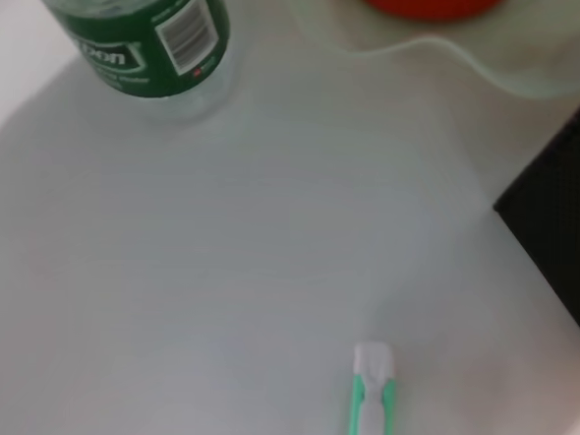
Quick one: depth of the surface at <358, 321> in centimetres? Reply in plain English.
Close to 23.1 centimetres.
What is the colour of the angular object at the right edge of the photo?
The angular object at the right edge is black.
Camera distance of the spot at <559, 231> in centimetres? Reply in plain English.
Looks like 20.2 centimetres.
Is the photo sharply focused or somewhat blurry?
The photo is somewhat blurry, with soft edges on the objects.
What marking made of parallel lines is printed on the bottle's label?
A barcode is printed on the bottle's label.
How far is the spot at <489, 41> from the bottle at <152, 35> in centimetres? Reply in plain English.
It's about 14.8 centimetres.
